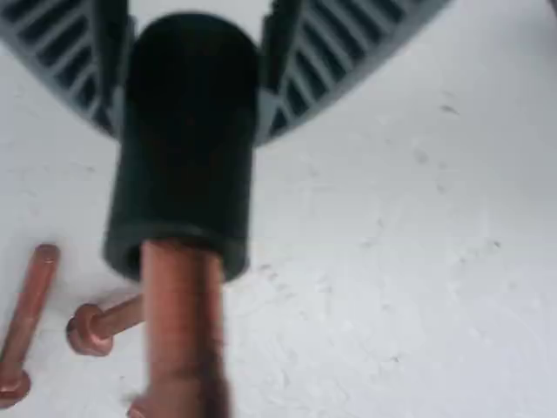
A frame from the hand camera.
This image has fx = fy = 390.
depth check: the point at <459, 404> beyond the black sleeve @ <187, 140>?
Yes
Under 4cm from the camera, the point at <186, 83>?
No
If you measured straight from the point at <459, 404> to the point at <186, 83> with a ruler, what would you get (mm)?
216mm
